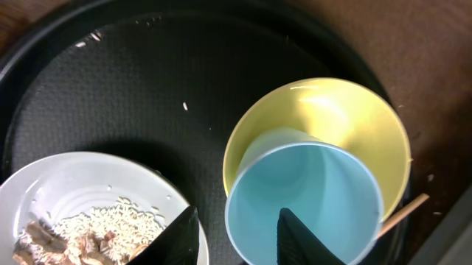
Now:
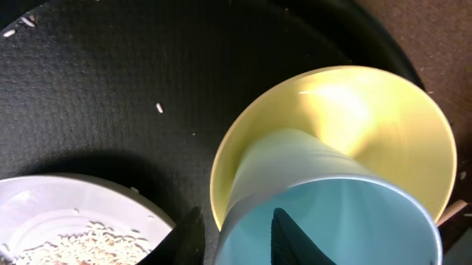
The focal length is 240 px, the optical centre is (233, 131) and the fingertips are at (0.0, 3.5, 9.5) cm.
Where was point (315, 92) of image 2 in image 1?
[308, 100]
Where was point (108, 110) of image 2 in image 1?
[145, 105]
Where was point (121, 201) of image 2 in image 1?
[146, 180]
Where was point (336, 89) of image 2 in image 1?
[322, 98]
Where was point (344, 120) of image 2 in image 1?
[330, 124]
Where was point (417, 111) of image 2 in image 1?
[381, 116]
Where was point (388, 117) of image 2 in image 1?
[362, 122]
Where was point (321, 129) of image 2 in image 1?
[312, 129]
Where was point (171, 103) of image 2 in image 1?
[195, 103]
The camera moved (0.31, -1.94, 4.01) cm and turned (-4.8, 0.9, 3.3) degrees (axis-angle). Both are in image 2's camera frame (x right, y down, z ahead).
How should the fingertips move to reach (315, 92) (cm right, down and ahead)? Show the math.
Match in image 1: (308, 100)
Lens distortion: small
With the camera's turn undone = (308, 100) rotated by (4.8, -0.9, -3.3) degrees = (302, 75)
Parallax in y = 75 - 92 = -17 px
Pixels from centre = 75 - 131 = -56 px
Depth = (focal length * move down - pixels from centre * move ahead) / parallax = (240 * (-1.94) - (-56) * 4.01) / (-17) = (-465.6 - (-224.56)) / (-17) = -241.04 / (-17) = 14.2 cm
Right of the camera = (x - centre x) * depth / focal length = (315 - 233) * 14.2 / 240 = 4.9 cm
Down from the camera = (y - centre y) * depth / focal length = (92 - 131) * 14.2 / 240 = -2.3 cm
Offset = (right, down, depth) - fingertips = (4.9, -2.3, 14.2) - (0.0, 3.5, 9.5) = (4.9, -5.8, 4.7) cm
Between the fingers? no
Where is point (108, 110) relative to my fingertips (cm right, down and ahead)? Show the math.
Match in image 1: (145, 105)
Lens distortion: small
With the camera's turn undone = (145, 105) rotated by (4.8, -0.9, -3.3) degrees = (138, 90)
Parallax in x = 138 - 108 = 30 px
Pixels from centre = 138 - 233 = -95 px
Depth = (focal length * move right - pixels from centre * move ahead) / parallax = (240 * 0.31 - (-95) * 4.01) / 30 = (74.4 - (-380.95)) / 30 = 455.35 / 30 = 15.2 cm
Right of the camera = (x - centre x) * depth / focal length = (108 - 233) * 15.2 / 240 = -7.9 cm
Down from the camera = (y - centre y) * depth / focal length = (110 - 131) * 15.2 / 240 = -1.3 cm
Offset = (right, down, depth) - fingertips = (-7.9, -1.3, 15.2) - (0.0, 3.5, 9.5) = (-7.9, -4.8, 5.7) cm
Between the fingers? no
